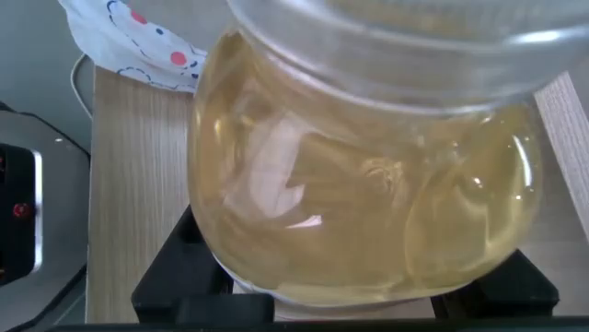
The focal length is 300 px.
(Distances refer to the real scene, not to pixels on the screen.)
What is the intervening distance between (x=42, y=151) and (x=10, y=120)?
108 millimetres

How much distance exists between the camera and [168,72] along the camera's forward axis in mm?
293

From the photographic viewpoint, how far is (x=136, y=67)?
28.9cm

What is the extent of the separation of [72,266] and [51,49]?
639 millimetres

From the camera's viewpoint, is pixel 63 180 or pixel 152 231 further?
pixel 63 180

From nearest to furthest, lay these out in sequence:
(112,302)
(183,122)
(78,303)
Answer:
(112,302) → (183,122) → (78,303)

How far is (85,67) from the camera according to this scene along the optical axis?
93.1cm

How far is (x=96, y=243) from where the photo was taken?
0.789ft

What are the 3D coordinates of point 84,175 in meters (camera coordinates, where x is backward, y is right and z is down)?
(-0.834, -0.589, 0.031)

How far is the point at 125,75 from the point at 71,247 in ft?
2.322

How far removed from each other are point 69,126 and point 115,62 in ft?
2.441

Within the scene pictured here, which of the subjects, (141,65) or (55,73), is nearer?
(141,65)

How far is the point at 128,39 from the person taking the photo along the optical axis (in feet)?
0.851

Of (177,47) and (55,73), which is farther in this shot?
(55,73)

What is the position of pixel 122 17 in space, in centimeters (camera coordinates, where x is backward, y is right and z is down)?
(-24.4, -14.1, -12.1)

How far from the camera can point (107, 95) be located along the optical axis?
279 millimetres

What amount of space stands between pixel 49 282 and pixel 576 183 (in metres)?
0.997

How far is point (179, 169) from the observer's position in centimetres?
29.7

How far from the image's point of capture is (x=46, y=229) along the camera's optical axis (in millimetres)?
752

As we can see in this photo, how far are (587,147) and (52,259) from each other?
1008 mm

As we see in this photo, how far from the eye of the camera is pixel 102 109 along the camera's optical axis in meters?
0.273

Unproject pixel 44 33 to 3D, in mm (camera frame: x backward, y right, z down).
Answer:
(-889, -747, -392)

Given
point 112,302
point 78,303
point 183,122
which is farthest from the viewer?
point 78,303
